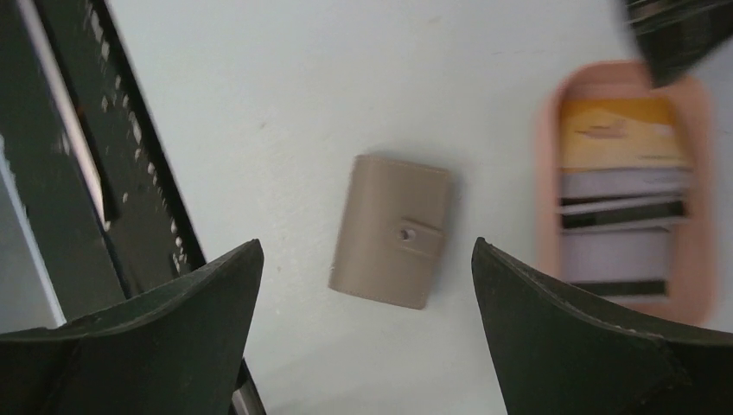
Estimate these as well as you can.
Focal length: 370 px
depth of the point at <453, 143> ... 29.3 centimetres.
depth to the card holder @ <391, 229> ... 26.9 centimetres.
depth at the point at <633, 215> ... 25.6 centimetres.
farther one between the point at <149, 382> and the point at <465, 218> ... The point at <465, 218>.
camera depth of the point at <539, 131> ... 28.7 centimetres.
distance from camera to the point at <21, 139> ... 31.9 centimetres.
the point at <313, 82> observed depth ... 30.3 centimetres.
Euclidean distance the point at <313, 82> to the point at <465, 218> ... 16.4 centimetres.
